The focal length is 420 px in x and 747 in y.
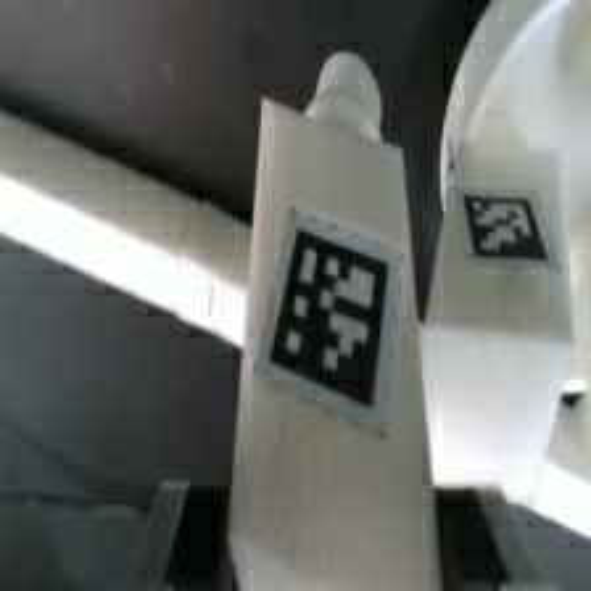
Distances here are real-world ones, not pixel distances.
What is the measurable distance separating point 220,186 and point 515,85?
13.3 centimetres

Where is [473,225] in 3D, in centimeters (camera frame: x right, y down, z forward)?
(5.3, -1.1, 12.7)

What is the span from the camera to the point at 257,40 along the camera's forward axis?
18.3 cm

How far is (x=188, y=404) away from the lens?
0.27 m

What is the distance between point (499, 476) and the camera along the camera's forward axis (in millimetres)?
117

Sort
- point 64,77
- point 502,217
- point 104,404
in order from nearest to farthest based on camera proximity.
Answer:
point 502,217, point 64,77, point 104,404

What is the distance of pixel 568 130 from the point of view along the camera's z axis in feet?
0.54

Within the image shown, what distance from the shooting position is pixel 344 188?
9.1cm

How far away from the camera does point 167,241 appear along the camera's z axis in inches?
7.68

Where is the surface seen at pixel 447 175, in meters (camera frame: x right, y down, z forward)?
(0.062, -0.027, 0.175)

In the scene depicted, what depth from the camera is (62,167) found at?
0.20 meters

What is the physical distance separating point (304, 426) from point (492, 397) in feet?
0.20

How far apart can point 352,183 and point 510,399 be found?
5.4cm

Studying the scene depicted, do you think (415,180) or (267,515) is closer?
(267,515)

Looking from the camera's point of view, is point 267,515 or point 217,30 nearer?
point 267,515

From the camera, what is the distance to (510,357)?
10.4cm

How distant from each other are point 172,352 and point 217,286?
0.253 ft

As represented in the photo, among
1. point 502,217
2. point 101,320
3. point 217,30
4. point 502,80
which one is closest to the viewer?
point 502,217

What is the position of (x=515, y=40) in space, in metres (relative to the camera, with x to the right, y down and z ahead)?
(0.070, -0.045, 0.135)

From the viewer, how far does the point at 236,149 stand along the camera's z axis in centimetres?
20.2

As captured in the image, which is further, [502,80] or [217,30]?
[217,30]

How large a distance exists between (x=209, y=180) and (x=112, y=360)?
10.8 centimetres

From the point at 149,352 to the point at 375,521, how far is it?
0.22 m
